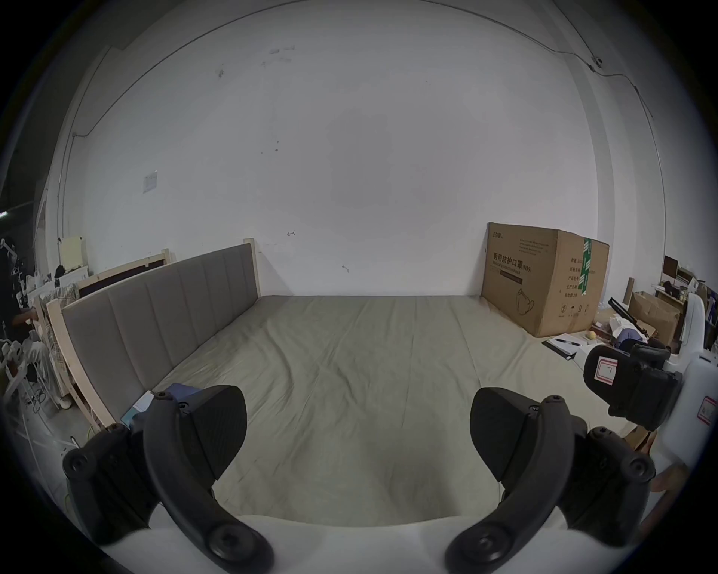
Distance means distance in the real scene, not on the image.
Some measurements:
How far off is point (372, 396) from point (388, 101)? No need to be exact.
Around 1.52 meters

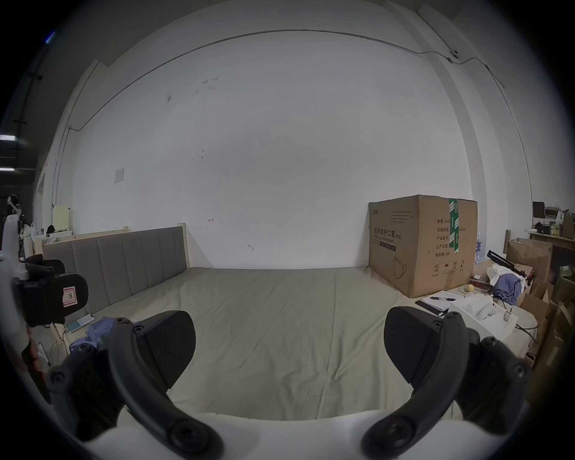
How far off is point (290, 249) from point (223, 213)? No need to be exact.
Around 0.60 meters

